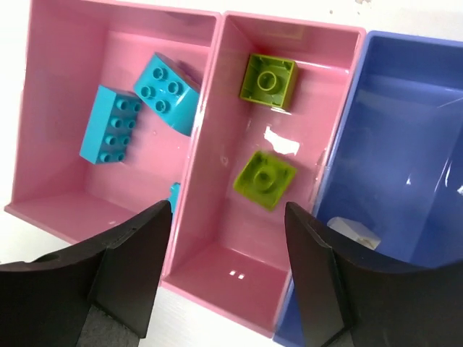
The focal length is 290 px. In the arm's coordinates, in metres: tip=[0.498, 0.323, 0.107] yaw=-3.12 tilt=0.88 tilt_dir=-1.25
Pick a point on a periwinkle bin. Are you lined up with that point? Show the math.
Periwinkle bin: at (393, 180)
Where the gripper would land, going straight down: (256, 195)
Gap right in the picture ~ 0.090 m
Gap up in the picture ~ 0.011 m
Picture right, in the arm's axes = (cos(yaw), sin(yaw)) = (cos(-3.12), sin(-3.12)) = (-1.000, -0.022)
Picture up, in the arm's axes = (-sin(yaw), cos(yaw)) = (0.022, -1.000)
Move = gap right * picture right + gap up * picture up = 0.090 * (-1.000, -0.022) + 0.011 * (0.022, -1.000) = (-0.090, -0.013) m
New position = tip + move = (0.498, 0.323) + (-0.090, -0.013) = (0.408, 0.310) m
Length of the move = sqrt((-0.090)**2 + (-0.013)**2) = 0.091 m
Lined up (within 0.02 m)? 0.091 >= 0.02, so no
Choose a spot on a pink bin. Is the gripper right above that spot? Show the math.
Pink bin: at (227, 262)
Where the gripper would land, going straight down: (256, 195)
Gap right in the picture ~ -0.025 m
Gap up in the picture ~ -0.053 m
Picture right, in the arm's axes = (cos(yaw), sin(yaw)) = (cos(-3.12), sin(-3.12)) = (-1.000, -0.022)
Picture up, in the arm's axes = (-sin(yaw), cos(yaw)) = (0.022, -1.000)
Move = gap right * picture right + gap up * picture up = -0.025 * (-1.000, -0.022) + (-0.053) * (0.022, -1.000) = (0.024, 0.054) m
New position = tip + move = (0.498, 0.323) + (0.024, 0.054) = (0.522, 0.377) m
Length of the move = sqrt(0.024**2 + 0.054**2) = 0.059 m
Lined up (within 0.02 m)? 0.059 >= 0.02, so no
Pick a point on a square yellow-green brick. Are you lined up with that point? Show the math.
Square yellow-green brick: at (265, 176)
Where the gripper would land, going straight down: (256, 195)
Gap right in the picture ~ 0.006 m
Gap up in the picture ~ 0.013 m
Picture right, in the arm's axes = (cos(yaw), sin(yaw)) = (cos(-3.12), sin(-3.12)) = (-1.000, -0.022)
Picture up, in the arm's axes = (-sin(yaw), cos(yaw)) = (0.022, -1.000)
Move = gap right * picture right + gap up * picture up = 0.006 * (-1.000, -0.022) + 0.013 * (0.022, -1.000) = (-0.006, -0.013) m
New position = tip + move = (0.498, 0.323) + (-0.006, -0.013) = (0.492, 0.310) m
Length of the move = sqrt((-0.006)**2 + (-0.013)**2) = 0.014 m
Lined up (within 0.02 m)? 0.014 < 0.02, so yes
